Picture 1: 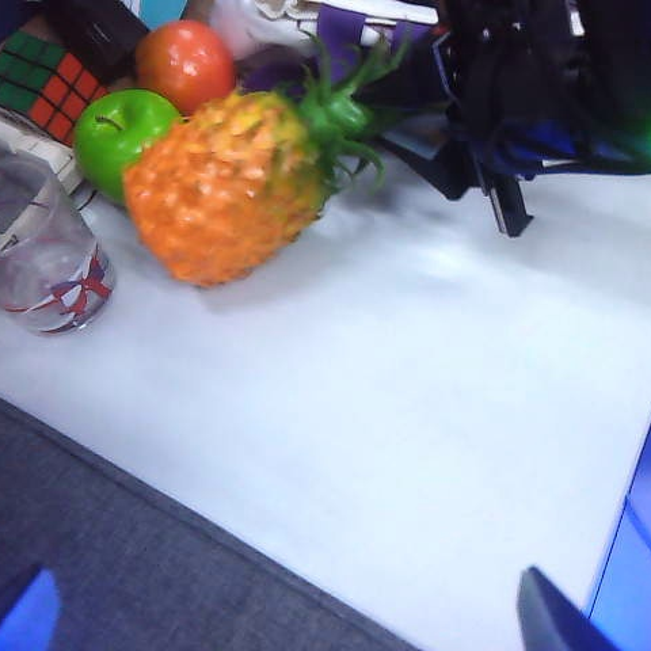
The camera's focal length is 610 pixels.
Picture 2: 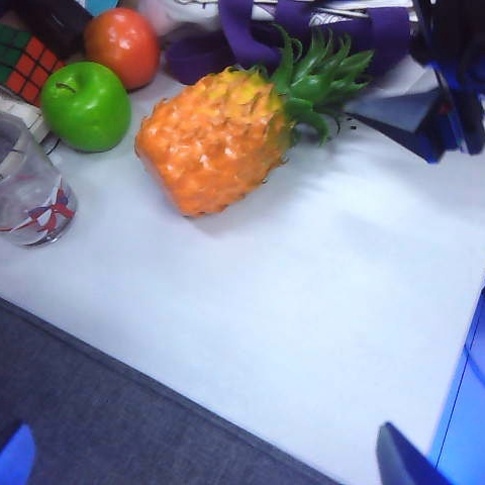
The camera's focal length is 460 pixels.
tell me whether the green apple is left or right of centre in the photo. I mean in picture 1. Left.
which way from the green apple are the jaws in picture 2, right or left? Right.
